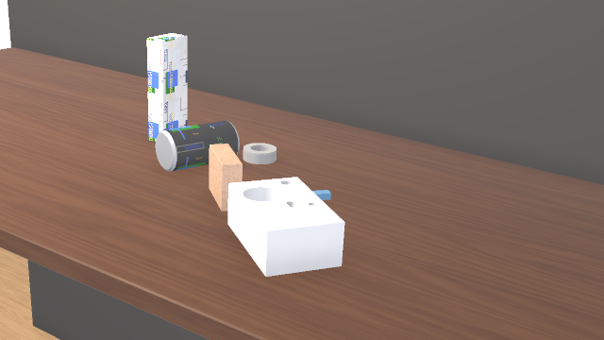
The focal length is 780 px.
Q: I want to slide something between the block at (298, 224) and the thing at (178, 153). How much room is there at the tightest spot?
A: About 0.192 m
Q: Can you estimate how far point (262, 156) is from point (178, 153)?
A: About 0.149 m
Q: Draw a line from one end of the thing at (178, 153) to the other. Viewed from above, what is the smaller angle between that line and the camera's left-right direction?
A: About 37 deg
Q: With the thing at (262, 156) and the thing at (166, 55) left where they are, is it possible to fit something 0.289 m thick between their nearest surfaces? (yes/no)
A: No
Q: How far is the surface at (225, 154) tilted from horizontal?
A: About 0 deg
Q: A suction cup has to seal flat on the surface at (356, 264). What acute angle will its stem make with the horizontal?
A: About 90 deg
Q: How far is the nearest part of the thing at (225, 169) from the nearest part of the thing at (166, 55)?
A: About 0.223 m
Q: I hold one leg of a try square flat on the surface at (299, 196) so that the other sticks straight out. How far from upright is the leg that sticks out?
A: About 0 deg
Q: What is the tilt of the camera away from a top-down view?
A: About 70 deg
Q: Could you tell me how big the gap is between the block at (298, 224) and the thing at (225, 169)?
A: About 0.040 m
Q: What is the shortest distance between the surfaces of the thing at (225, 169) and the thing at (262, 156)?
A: About 0.115 m
